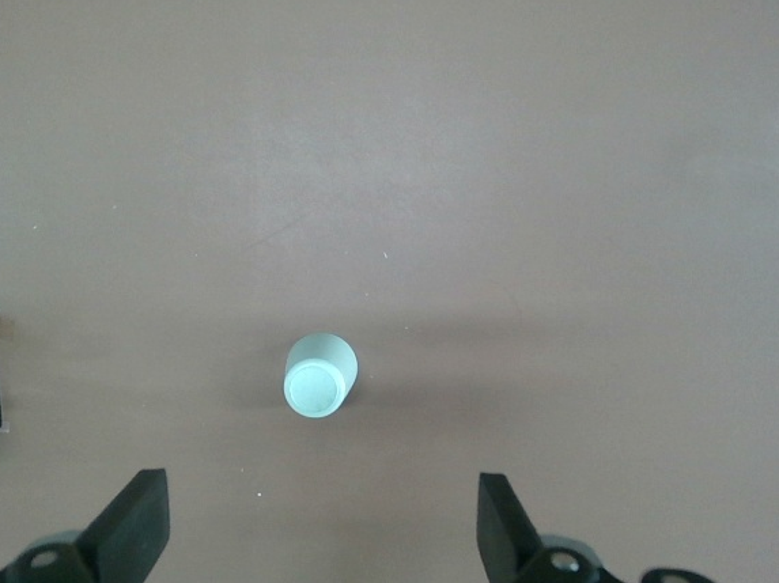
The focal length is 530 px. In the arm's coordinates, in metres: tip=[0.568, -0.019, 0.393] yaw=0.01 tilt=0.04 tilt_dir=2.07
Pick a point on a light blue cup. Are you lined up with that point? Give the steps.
Light blue cup: at (322, 360)
Spot straight below the gripper: (357, 320)
Offset right in the image ≈ -0.029 m
Offset up in the image ≈ -0.025 m
Image right, in the arm's axes = (cos(yaw), sin(yaw)) = (cos(0.01), sin(0.01)) = (1.000, 0.010)
Image up, in the arm's axes = (-sin(yaw), cos(yaw)) = (-0.010, 1.000)
Move = offset right × image right + offset up × image up = -0.029 × (1.000, 0.010) + (-0.025) × (-0.010, 1.000) = (-0.029, -0.025) m
New position = tip + move = (0.568, -0.019) + (-0.029, -0.025) = (0.539, -0.044) m
Length of the move = √((-0.029)² + (-0.025)²) = 0.038 m
Lined up (within 0.02 m)? 0.038 ≥ 0.02, so no
